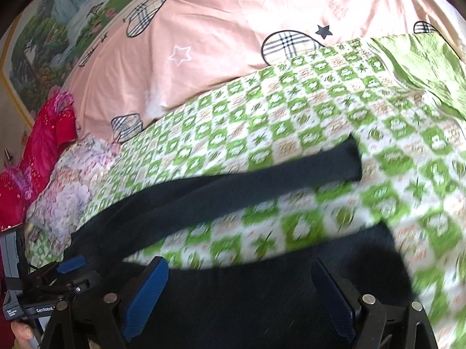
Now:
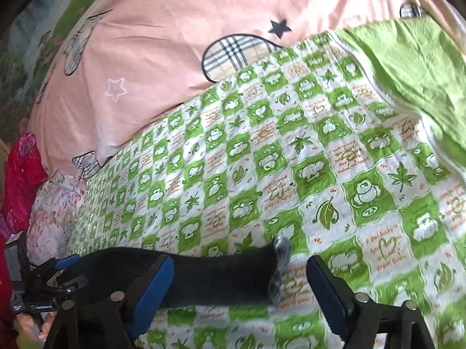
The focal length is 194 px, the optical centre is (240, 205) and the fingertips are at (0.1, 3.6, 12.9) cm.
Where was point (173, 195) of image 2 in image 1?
[237, 137]
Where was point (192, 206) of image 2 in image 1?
[261, 142]
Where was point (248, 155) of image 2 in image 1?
[308, 108]
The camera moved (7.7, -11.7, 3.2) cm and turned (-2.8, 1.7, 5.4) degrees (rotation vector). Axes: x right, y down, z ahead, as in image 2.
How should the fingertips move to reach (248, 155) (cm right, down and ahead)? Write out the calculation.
Same point in image 1: (308, 108)
Lens distortion: too large to triangulate
Depth by eye ≈ 23.6 cm
Right of the camera = (x − centre x) × depth ÷ focal length = (248 − 240) × 23.6 ÷ 194 = 1.0 cm
Down from the camera = (y − centre y) × depth ÷ focal length = (155 − 205) × 23.6 ÷ 194 = -6.1 cm
Offset = (right, down, depth) − fingertips = (1.0, -6.1, 23.6) − (0.1, 3.6, 12.9) = (0.9, -9.7, 10.7) cm
If I closed now, would that point be between the fingertips? no
